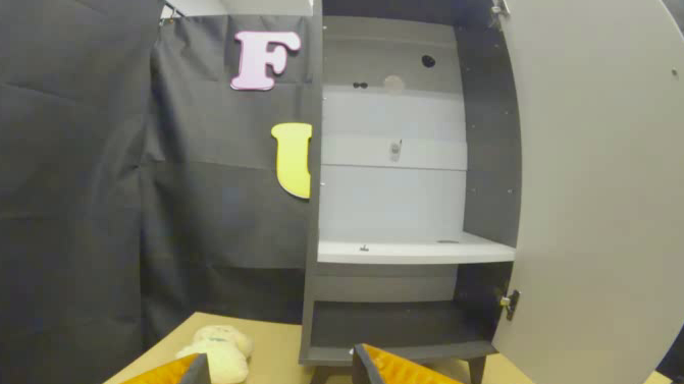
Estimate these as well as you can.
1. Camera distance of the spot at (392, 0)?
0.681 m
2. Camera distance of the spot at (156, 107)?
1.180 m
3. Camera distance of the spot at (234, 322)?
0.896 m
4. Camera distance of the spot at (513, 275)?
0.526 m
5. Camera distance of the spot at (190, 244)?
1.159 m
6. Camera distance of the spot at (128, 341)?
0.943 m
